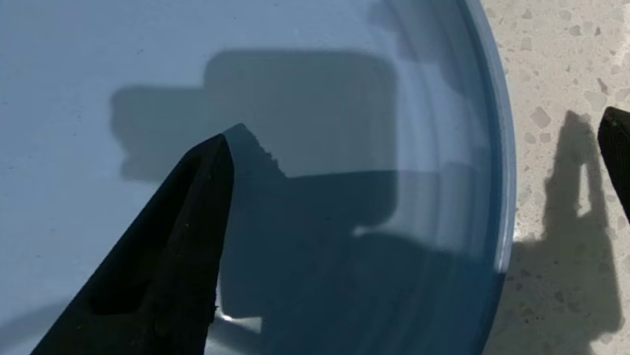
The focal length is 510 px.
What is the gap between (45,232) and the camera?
0.137m

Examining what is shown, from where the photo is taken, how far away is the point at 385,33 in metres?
0.131

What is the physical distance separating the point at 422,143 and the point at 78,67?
0.089 metres

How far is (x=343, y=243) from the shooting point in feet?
0.441

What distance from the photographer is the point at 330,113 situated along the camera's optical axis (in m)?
0.134

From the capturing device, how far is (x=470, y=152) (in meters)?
0.124

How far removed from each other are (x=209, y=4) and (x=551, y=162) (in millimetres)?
100

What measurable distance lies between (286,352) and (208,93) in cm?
7.0

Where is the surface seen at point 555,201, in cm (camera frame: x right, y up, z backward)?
(6.5, -0.7, -13.0)

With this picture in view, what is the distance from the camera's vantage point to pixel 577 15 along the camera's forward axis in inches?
5.04

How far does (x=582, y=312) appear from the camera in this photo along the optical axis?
5.09 inches

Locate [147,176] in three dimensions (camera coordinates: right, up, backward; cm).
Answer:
(-4.2, 0.0, -13.5)

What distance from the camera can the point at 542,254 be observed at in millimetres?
131

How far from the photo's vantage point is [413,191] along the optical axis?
13.0cm

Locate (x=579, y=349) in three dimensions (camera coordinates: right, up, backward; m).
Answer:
(0.071, -0.047, -0.130)

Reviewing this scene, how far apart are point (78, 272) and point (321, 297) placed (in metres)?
0.061

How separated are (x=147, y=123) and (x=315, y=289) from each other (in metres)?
0.060

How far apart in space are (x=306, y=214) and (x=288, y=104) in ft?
0.096
